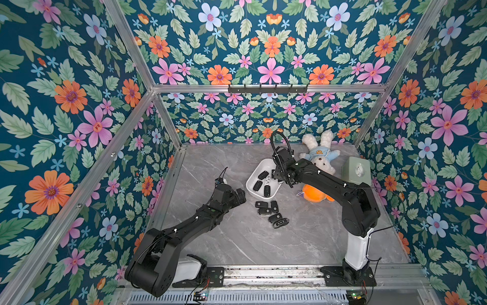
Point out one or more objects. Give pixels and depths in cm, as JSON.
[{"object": "black key with chrome trim", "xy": [282, 222], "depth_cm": 88.3}, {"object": "black car key", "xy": [259, 204], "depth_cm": 94.0}, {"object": "black car key below", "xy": [262, 210], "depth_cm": 92.4}, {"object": "black car key", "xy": [277, 217], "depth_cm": 90.4}, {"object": "aluminium front rail", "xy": [238, 276], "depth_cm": 76.6}]
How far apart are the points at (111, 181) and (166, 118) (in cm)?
47.7
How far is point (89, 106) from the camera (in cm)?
62.8
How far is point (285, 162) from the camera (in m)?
0.721
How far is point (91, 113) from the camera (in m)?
0.633
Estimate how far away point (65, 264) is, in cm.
54.6
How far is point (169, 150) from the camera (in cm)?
118.0
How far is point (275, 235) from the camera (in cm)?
86.0
